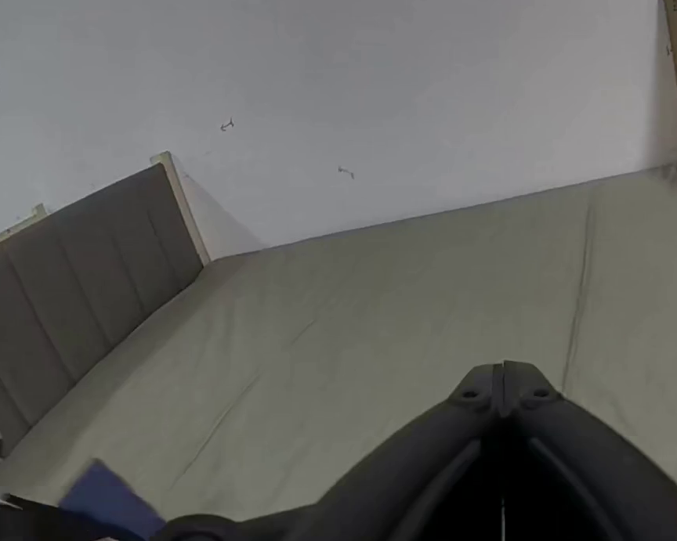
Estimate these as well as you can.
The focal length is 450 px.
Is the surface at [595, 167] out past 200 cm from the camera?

No

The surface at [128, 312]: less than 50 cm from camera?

No

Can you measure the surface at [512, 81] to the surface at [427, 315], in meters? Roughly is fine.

0.66 m

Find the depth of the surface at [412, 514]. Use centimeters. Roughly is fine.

7 cm

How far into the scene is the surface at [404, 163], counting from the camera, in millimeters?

1176 mm

